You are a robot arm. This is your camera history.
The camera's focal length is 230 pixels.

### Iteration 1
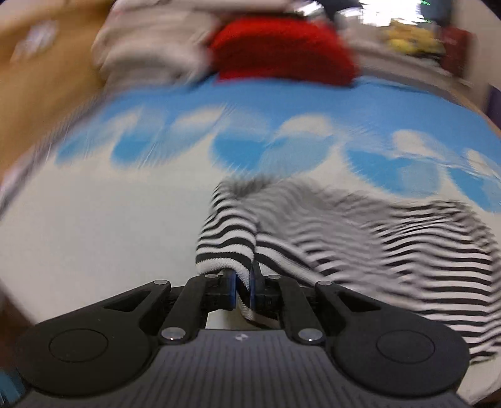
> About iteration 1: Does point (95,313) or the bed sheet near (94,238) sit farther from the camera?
The bed sheet near (94,238).
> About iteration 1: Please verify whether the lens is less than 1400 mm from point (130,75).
Yep.

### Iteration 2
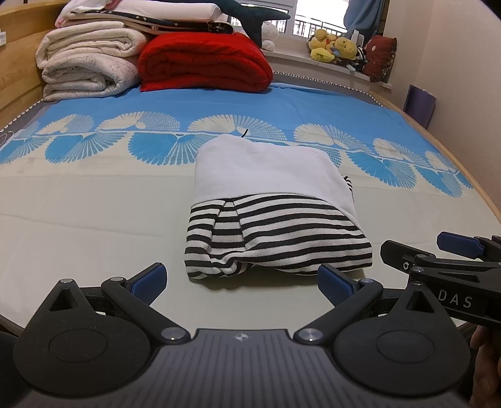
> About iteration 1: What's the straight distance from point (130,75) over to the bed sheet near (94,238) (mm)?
About 848 mm.
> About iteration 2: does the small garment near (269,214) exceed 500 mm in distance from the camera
Nope.
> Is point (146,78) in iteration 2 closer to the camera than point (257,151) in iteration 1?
Nope.
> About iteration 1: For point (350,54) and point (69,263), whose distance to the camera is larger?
Point (350,54).
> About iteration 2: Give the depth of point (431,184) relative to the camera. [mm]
About 569 mm.
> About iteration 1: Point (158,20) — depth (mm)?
About 688 mm.
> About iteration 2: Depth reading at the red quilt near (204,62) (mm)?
About 786 mm.
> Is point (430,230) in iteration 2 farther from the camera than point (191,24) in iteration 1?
Nope.
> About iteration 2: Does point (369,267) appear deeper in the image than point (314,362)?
Yep.
